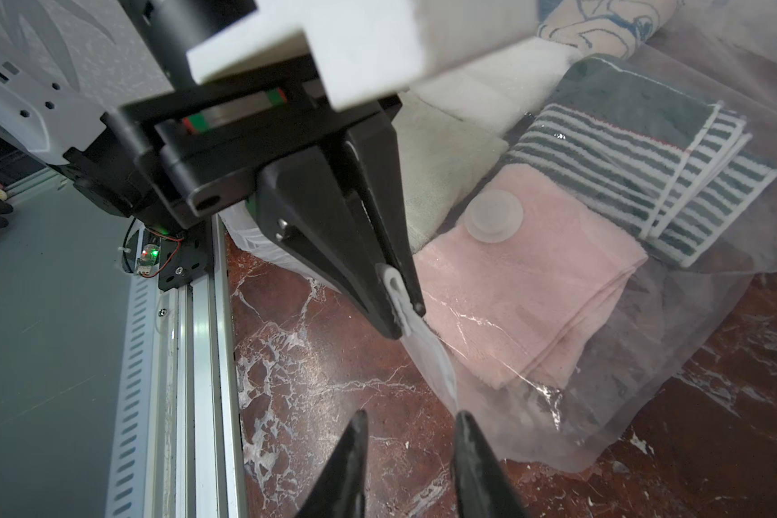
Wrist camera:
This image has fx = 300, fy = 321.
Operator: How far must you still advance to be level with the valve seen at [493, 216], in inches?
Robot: The approach depth from the fingertips to the valve seen at [493, 216] is about 8.4 in.
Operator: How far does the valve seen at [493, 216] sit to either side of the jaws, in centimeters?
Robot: Measured sideways from the fingers, the position of the valve seen at [493, 216] is 7.7 cm to the right.
